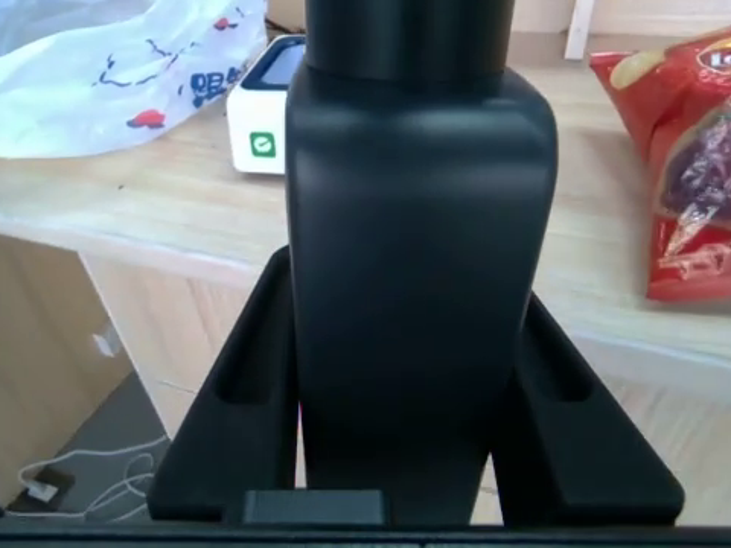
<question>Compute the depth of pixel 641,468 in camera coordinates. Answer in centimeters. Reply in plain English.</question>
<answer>I'd say 7.0 centimeters.</answer>
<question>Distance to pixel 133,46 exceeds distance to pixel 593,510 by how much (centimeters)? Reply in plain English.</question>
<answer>Just about 30.8 centimeters.</answer>
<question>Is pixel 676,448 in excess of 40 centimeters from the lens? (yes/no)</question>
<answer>no</answer>
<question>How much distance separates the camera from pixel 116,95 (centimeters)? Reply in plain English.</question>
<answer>The camera is 37.8 centimeters from pixel 116,95.</answer>
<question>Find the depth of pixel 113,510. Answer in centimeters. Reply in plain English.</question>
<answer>Maybe 113.4 centimeters.</answer>
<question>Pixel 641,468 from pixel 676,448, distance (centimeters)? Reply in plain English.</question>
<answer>The distance is about 21.2 centimeters.</answer>
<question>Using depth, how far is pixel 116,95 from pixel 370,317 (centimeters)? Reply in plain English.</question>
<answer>Somewhere around 38.7 centimeters.</answer>
